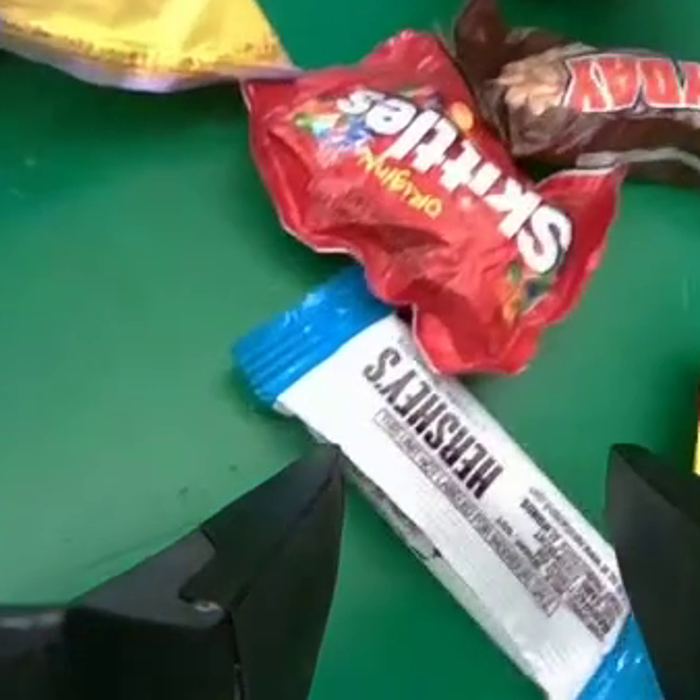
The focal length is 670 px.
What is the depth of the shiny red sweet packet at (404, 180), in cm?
13.3
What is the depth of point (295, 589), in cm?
7.7
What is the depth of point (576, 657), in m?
0.112
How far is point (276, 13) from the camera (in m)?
0.153
